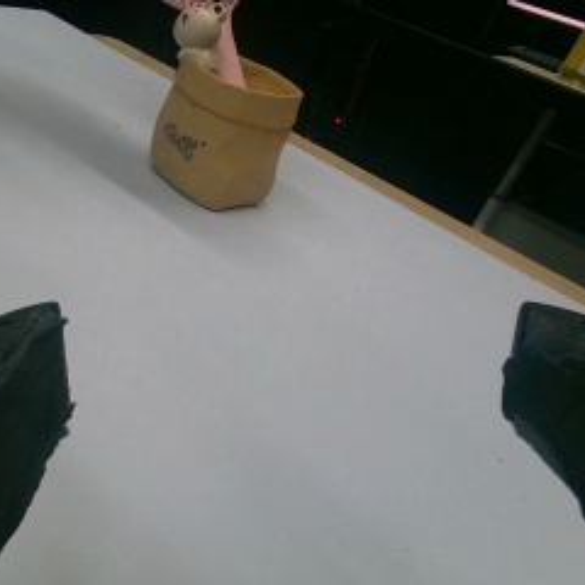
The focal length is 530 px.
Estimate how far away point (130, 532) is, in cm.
15.1
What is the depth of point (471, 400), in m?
0.248
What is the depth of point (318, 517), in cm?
17.3
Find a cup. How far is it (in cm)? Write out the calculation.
Location: (223, 130)
Edge pixels: (162, 109), (279, 153)
Size in the image = √((279 − 162)² + (153 − 109)²) = 125 px
True size ≈ 7.6 cm
Distance = focal length × true size ÷ size in the image = 530 × 7.6 ÷ 125 = 32.2 cm
